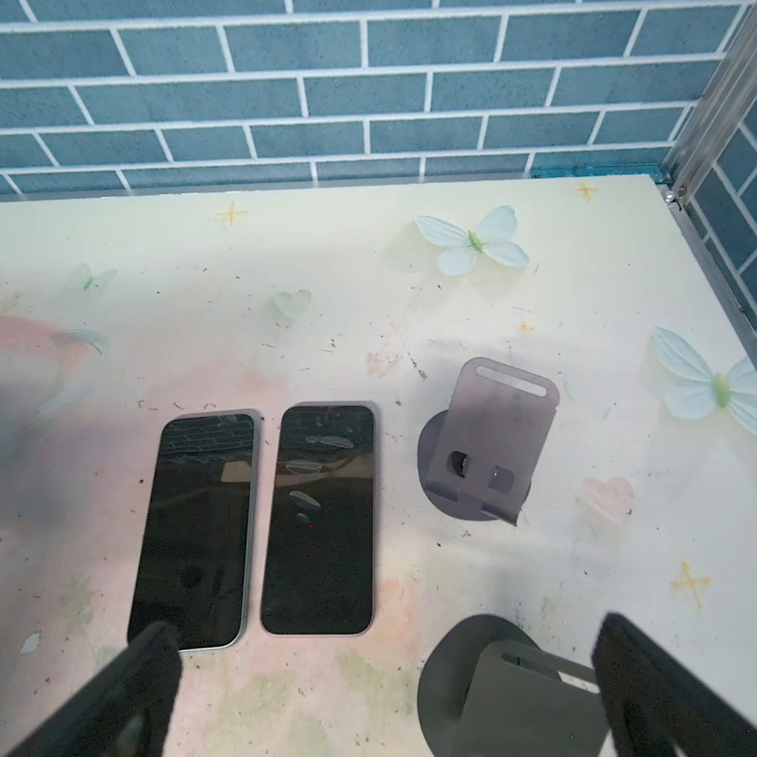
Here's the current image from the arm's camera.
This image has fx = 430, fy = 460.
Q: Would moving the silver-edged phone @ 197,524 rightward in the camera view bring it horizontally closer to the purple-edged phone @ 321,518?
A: Yes
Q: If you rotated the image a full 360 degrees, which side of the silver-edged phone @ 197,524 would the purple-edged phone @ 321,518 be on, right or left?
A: Right
